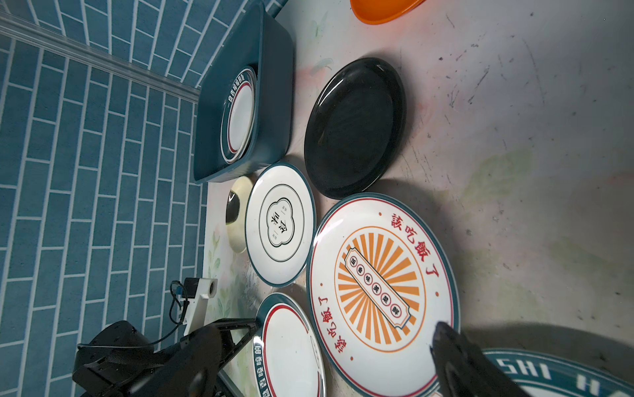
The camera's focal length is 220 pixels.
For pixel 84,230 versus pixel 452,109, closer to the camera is pixel 452,109.
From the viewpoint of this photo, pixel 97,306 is 57.2 cm away.
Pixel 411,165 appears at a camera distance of 22.0 cm.
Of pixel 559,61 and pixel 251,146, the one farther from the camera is pixel 251,146.
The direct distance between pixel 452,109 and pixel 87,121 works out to 84.0 cm.
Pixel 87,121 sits 58.7 cm from the camera.
